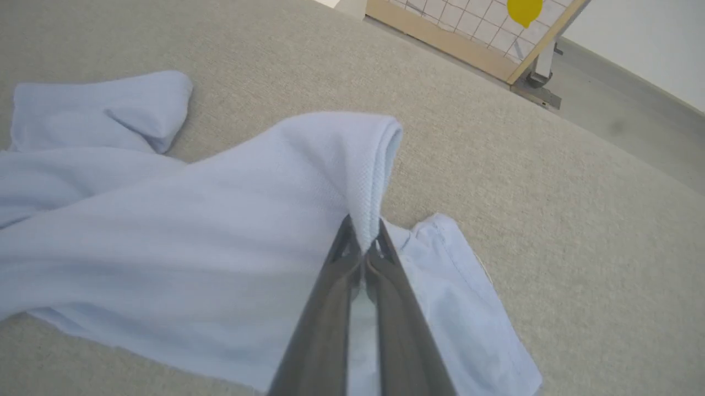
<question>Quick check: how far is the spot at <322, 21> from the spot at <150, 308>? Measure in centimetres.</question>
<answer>roughly 28.5 centimetres</answer>
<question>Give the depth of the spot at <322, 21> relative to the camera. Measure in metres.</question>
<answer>0.275 metres, roughly.</answer>
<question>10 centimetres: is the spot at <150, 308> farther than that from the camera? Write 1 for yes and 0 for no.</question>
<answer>1</answer>
